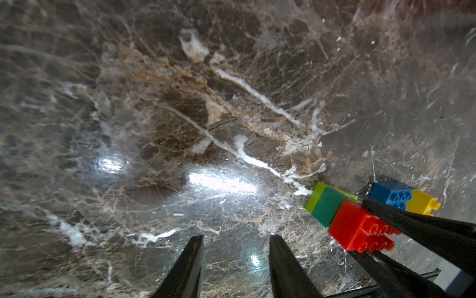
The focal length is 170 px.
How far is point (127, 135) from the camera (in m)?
0.097
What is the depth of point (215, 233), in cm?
14.4
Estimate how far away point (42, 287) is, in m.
0.107
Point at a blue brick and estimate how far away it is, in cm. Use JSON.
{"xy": [392, 194], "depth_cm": 20.1}
